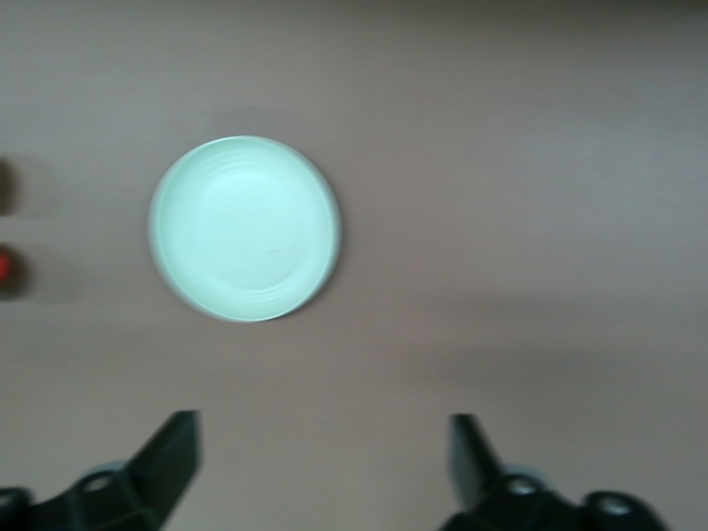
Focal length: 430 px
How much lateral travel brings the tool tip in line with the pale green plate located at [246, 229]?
left: 12.6cm
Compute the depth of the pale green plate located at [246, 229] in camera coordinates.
approx. 54.2cm
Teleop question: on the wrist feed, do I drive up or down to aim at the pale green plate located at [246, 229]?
up
